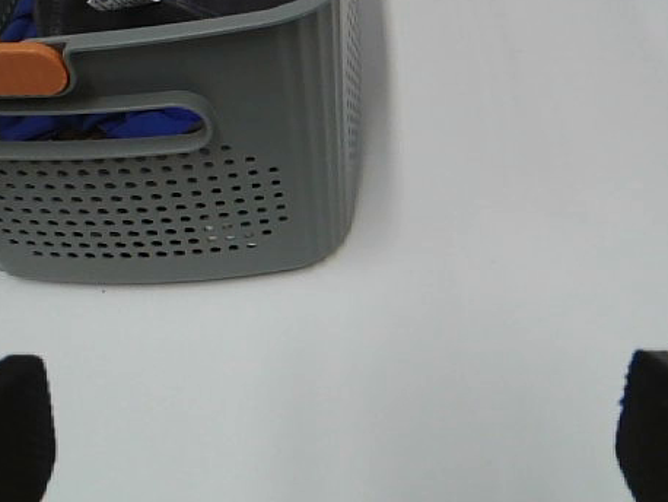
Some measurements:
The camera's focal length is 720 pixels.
Point to a grey perforated basket, then give the depth in metres.
(165, 203), 0.37 metres
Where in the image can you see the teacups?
I can't find the teacups in this picture.
Depth estimate for the spot at pixel (576, 367), please. Answer in metres. A rough figure will do.
roughly 0.39 metres
